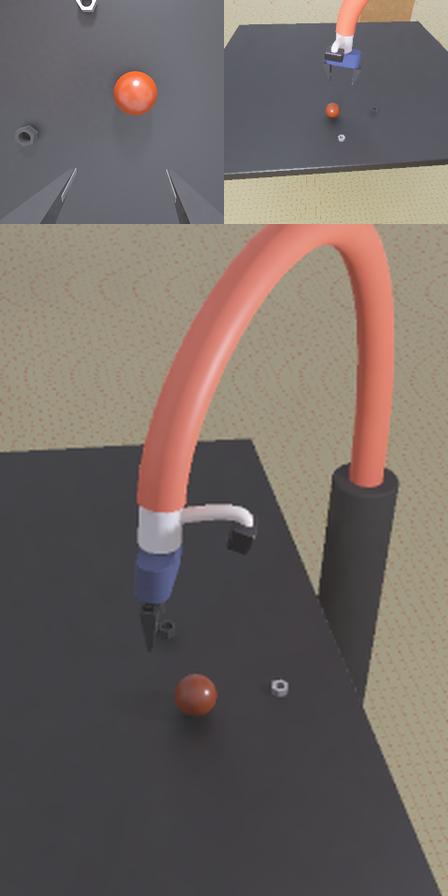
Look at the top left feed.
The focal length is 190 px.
[INFO] shift to point the jaws at the ball at (135, 92): Right by 1.1 cm and up by 4.8 cm.
[INFO] fingertip plane to the nut at (22, 139): 8.1 cm.
[INFO] the nut at (22, 139) left-right offset relative to the gripper: Left by 11.3 cm.
